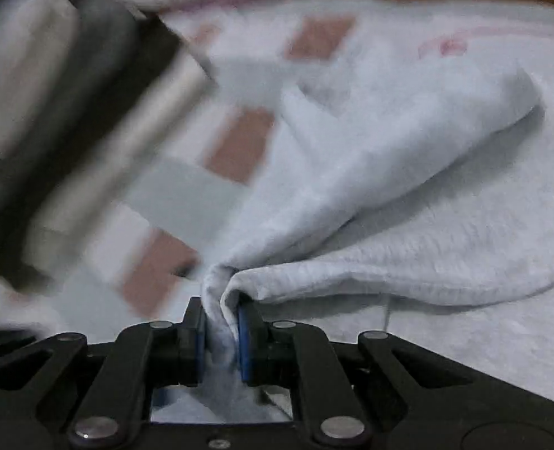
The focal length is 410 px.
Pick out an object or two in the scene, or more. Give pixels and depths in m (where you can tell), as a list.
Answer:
- pale grey garment (417, 217)
- checked bed sheet (238, 147): 0.348 m

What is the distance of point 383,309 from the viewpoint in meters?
0.18

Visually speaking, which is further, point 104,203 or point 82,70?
point 104,203

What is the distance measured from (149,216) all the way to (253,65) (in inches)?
7.21

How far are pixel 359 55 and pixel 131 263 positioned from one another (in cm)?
25.8

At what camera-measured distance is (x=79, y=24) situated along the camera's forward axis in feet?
1.06

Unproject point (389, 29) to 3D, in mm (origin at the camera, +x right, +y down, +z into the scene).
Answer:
(102, -167, 329)

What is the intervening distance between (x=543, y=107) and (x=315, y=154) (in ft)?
0.49

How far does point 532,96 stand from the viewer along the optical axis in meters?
0.18

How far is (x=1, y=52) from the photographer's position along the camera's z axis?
0.899 ft

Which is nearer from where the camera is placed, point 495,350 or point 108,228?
point 495,350

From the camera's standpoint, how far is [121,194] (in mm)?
407

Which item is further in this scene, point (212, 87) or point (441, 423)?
point (212, 87)

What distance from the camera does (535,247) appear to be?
162 millimetres

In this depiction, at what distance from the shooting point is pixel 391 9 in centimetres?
34.1

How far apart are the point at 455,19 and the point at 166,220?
30.0 centimetres

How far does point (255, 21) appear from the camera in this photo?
451mm

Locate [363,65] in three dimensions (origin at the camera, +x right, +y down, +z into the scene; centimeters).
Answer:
(6.8, -12.0, 30.0)
